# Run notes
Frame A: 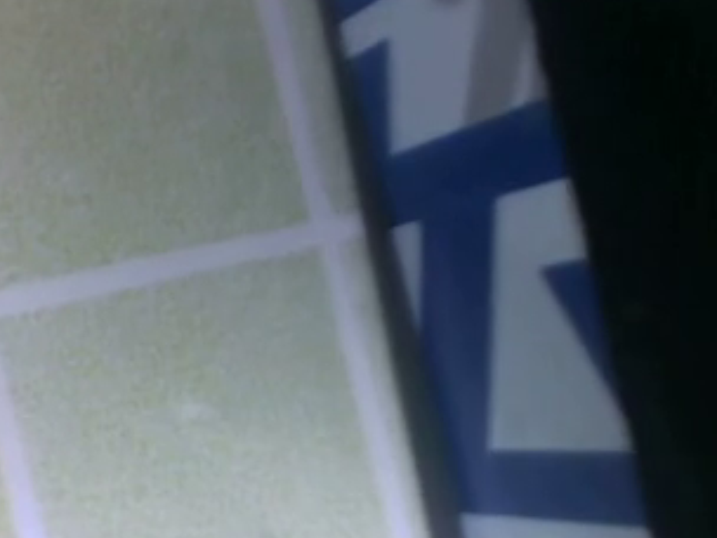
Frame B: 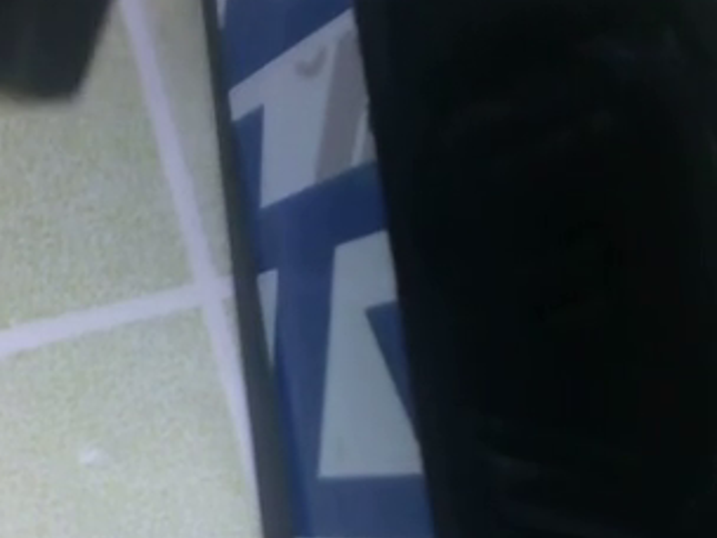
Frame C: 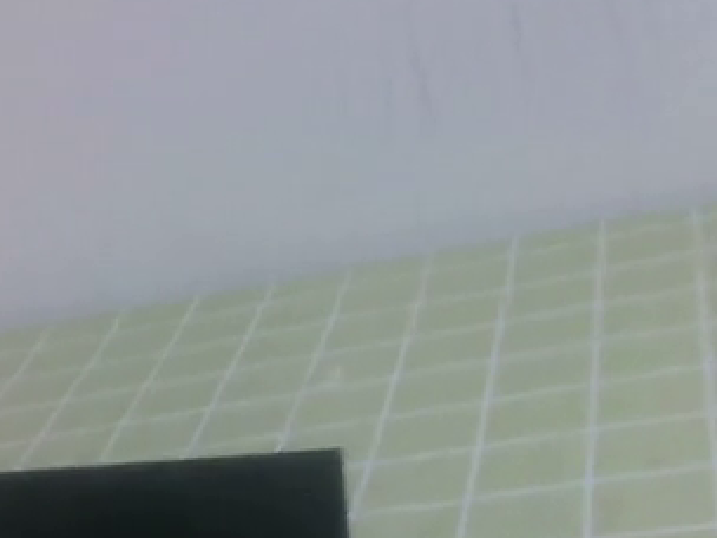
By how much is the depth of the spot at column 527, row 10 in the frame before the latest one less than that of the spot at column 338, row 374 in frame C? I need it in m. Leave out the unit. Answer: 0.523
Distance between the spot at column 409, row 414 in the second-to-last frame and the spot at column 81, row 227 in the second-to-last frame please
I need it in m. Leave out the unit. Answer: 0.048
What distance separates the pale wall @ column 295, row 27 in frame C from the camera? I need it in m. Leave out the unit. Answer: 0.766
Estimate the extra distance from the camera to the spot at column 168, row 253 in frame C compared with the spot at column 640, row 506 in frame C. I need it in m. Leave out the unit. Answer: 0.317
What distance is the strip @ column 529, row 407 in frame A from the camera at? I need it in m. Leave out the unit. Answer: 0.136
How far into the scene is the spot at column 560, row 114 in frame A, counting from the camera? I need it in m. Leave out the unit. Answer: 0.127
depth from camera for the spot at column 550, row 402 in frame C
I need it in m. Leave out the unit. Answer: 0.608
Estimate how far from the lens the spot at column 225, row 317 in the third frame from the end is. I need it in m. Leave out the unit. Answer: 0.153
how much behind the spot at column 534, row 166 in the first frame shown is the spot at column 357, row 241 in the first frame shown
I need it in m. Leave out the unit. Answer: 0.030
